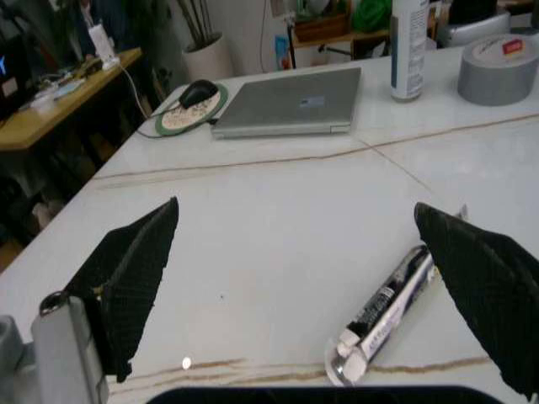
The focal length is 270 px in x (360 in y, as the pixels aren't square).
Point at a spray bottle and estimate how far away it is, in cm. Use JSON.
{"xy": [411, 39], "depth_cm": 44.8}
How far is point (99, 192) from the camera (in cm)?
61.7
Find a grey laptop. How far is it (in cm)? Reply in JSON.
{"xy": [286, 101], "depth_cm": 59.5}
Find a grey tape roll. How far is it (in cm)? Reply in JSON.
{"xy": [497, 71], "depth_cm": 41.8}
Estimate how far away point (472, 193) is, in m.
0.346
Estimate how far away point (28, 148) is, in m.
1.136
